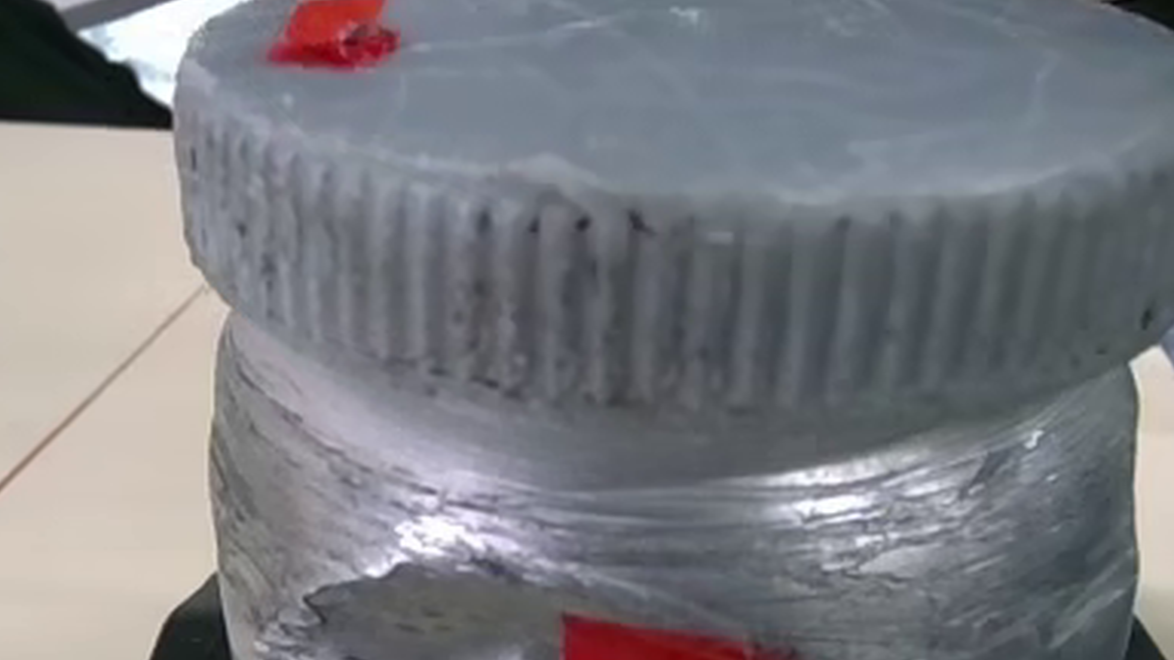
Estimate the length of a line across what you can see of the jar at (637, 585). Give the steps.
True size ≈ 4.7 cm
Opposite edges: (224, 585), (1132, 585)
Size in the image = 1132 − 224 = 908 px
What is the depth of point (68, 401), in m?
0.406
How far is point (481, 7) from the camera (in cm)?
6.7
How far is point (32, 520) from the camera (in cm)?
34.6
